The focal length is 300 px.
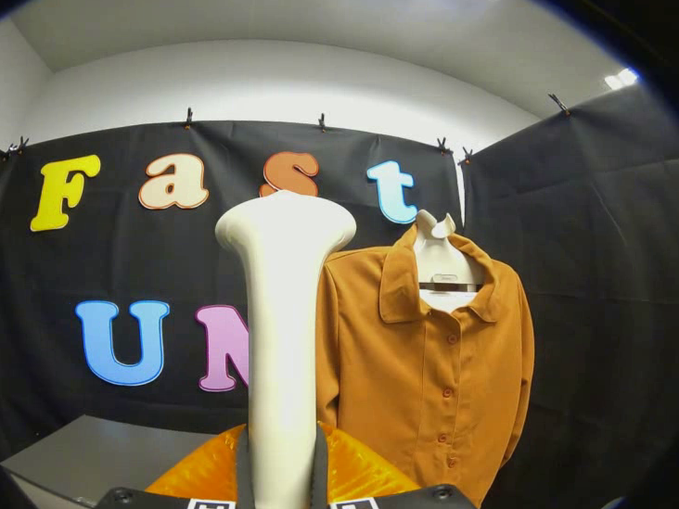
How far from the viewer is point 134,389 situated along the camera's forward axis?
0.68 meters

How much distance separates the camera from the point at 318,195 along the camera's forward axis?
3.415ft

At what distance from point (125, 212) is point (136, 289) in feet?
0.97

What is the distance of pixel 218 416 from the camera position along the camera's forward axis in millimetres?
750

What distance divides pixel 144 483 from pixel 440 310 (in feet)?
1.77

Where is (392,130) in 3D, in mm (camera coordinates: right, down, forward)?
(260, -644, 1257)

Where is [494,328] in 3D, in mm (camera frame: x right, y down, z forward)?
(273, 132, 461)

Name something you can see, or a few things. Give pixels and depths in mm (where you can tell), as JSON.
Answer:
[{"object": "white hanger form", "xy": [443, 263]}, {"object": "grey table", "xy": [93, 458], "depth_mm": 256}, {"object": "orange shirt", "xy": [427, 375], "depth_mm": 417}, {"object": "steamer", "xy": [283, 356], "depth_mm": 117}]

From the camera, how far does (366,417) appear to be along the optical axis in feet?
1.21

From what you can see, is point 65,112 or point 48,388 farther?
point 65,112

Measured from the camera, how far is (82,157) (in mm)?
765

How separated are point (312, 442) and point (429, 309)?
35.9 centimetres

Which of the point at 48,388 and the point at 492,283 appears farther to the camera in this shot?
the point at 48,388

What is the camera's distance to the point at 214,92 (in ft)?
3.40

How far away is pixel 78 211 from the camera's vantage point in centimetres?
72.9

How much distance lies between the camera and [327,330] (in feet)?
1.36

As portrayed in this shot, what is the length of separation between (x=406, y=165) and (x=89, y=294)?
129.6cm

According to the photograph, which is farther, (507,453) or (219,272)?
(219,272)
